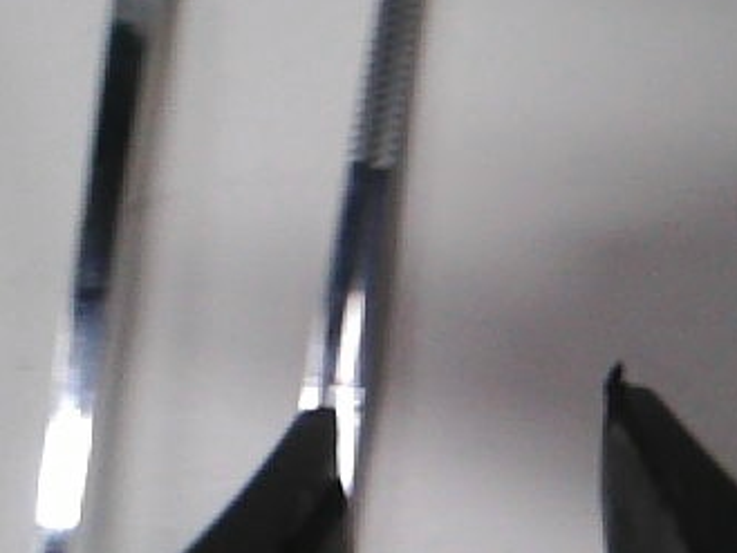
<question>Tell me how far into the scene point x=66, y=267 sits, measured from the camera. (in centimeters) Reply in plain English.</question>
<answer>Along the camera's viewing axis, point x=66, y=267 is 19 cm out.</answer>
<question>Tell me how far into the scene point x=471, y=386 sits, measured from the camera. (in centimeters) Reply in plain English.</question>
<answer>Along the camera's viewing axis, point x=471, y=386 is 18 cm out.</answer>
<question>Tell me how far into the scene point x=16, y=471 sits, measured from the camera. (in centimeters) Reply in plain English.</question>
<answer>Along the camera's viewing axis, point x=16, y=471 is 20 cm out.</answer>
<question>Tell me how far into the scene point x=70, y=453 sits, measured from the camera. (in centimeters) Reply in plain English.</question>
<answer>Along the camera's viewing axis, point x=70, y=453 is 20 cm out.</answer>
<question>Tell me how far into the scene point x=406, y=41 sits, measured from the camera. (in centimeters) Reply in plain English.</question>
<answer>Along the camera's viewing axis, point x=406, y=41 is 18 cm out.</answer>
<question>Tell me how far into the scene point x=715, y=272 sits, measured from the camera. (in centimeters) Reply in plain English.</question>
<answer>Along the camera's viewing axis, point x=715, y=272 is 17 cm out.</answer>
